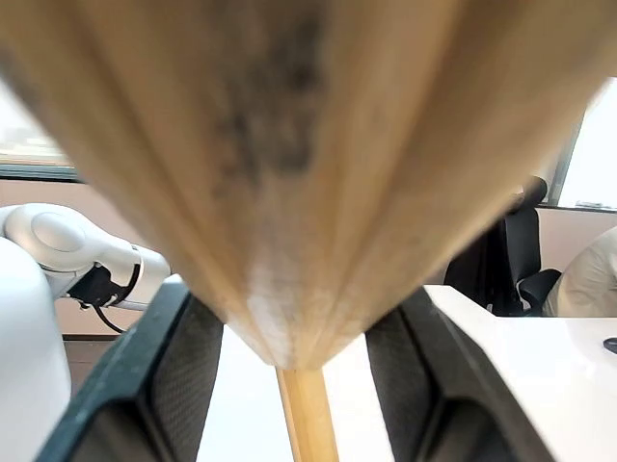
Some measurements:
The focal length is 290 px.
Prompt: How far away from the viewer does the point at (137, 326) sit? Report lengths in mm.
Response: I'd estimate 63 mm.

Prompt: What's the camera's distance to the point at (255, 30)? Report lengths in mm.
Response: That's 34 mm.

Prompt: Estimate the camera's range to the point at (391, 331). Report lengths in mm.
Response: The depth is 68 mm.

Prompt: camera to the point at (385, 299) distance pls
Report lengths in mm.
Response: About 66 mm.

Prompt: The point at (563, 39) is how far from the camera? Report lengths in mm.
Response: Roughly 35 mm from the viewpoint.

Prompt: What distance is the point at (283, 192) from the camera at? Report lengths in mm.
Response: 44 mm from the camera.

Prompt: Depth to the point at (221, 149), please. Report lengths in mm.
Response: It's 40 mm away.

